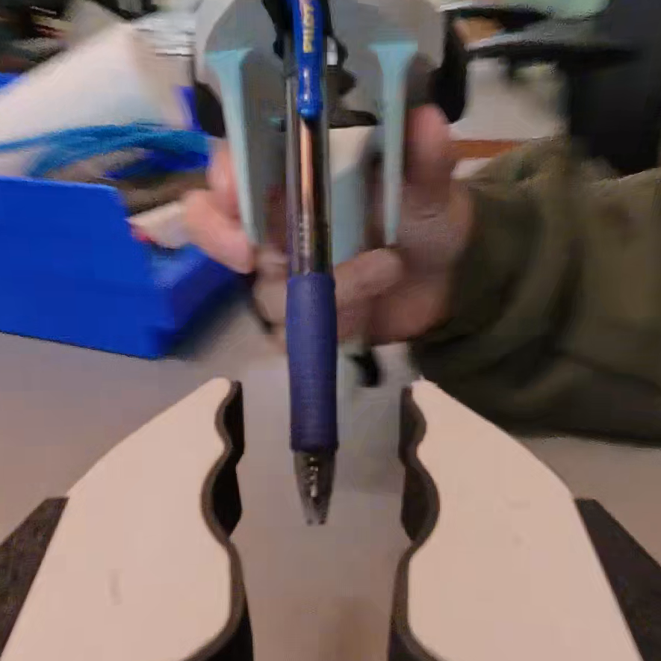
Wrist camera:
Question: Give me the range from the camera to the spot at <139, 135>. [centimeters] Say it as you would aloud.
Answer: forty centimetres

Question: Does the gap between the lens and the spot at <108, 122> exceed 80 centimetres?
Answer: no

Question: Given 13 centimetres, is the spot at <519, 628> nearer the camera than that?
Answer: yes

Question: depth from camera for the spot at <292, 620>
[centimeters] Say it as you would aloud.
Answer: twenty centimetres

